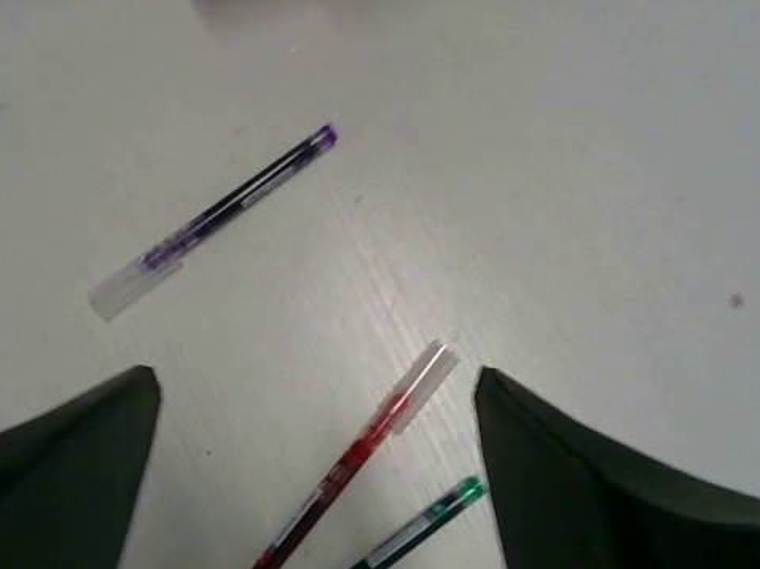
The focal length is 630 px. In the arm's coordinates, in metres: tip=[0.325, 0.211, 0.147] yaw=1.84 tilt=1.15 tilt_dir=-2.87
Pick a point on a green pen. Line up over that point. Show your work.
Green pen: pixel (375, 561)
Where the gripper would land: (325, 429)
Error right in the image ≈ 0.022 m
Error up in the image ≈ -0.056 m
Image right, in the arm's axes = (cos(yaw), sin(yaw)) = (cos(1.84), sin(1.84)) = (-0.266, 0.964)
Image up, in the arm's axes = (-sin(yaw), cos(yaw)) = (-0.964, -0.266)
Move = error right × image right + error up × image up = 0.022 × (-0.266, 0.964) + (-0.056) × (-0.964, -0.266) = (0.048, 0.036) m
Goal = tip + move = (0.325, 0.211) + (0.048, 0.036) = (0.373, 0.247) m
Length of the move = √(0.048² + 0.036²) = 0.060 m
Already lined up (within 0.02 m)? 0.060 ≥ 0.02, so no
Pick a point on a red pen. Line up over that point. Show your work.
Red pen: pixel (340, 480)
Where the gripper would land: (325, 429)
Error right in the image ≈ 0.006 m
Error up in the image ≈ -0.022 m
Image right, in the arm's axes = (cos(yaw), sin(yaw)) = (cos(1.84), sin(1.84)) = (-0.266, 0.964)
Image up, in the arm's axes = (-sin(yaw), cos(yaw)) = (-0.964, -0.266)
Move = error right × image right + error up × image up = 0.006 × (-0.266, 0.964) + (-0.022) × (-0.964, -0.266) = (0.020, 0.012) m
Goal = tip + move = (0.325, 0.211) + (0.020, 0.012) = (0.345, 0.223) m
Length of the move = √(0.020² + 0.012²) = 0.023 m
Already lined up (within 0.02 m)? 0.023 ≥ 0.02, so no
